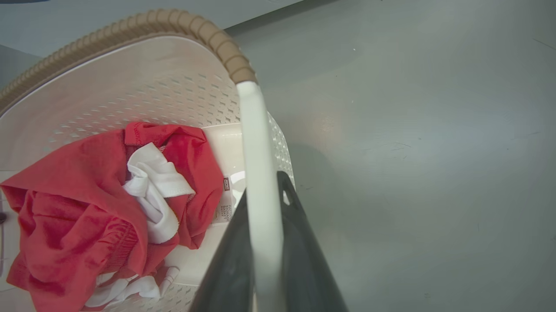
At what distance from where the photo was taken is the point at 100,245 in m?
0.17

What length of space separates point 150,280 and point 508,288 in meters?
0.43

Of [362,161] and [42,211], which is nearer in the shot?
[42,211]

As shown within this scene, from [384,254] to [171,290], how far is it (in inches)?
10.98

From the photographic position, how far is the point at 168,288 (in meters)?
0.24

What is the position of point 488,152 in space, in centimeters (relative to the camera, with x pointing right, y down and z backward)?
(27.5, -2.6, -26.8)

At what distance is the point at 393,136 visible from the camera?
12.19 inches

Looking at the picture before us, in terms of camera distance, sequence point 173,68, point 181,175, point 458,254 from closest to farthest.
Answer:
1. point 173,68
2. point 181,175
3. point 458,254

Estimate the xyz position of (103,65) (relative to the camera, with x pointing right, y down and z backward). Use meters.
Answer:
(-0.123, -0.076, -0.146)

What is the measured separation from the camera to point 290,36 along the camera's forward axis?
0.36 meters

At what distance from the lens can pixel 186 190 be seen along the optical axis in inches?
8.21

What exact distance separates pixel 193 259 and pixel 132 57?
0.673 ft

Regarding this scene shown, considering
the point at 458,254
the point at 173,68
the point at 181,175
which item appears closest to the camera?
the point at 173,68

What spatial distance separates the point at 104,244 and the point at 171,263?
0.300 feet

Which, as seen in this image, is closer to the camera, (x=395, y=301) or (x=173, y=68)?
(x=173, y=68)

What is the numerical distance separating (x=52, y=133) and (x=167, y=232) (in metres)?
0.15

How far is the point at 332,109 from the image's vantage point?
33.9 cm

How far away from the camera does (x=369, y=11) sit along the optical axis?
31.9 centimetres

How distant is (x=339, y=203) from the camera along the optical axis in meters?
0.33

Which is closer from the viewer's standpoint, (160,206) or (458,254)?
(160,206)

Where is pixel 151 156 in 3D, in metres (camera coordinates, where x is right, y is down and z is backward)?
(-0.120, -0.015, -0.201)

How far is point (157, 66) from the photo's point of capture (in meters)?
0.15

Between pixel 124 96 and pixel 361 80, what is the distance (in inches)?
12.12
